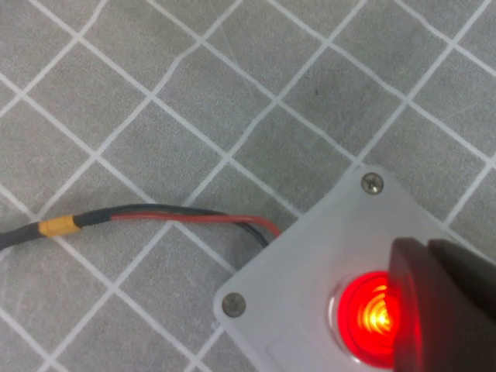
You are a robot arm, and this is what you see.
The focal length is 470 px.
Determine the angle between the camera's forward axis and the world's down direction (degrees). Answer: 14
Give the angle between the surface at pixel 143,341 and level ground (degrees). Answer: 0
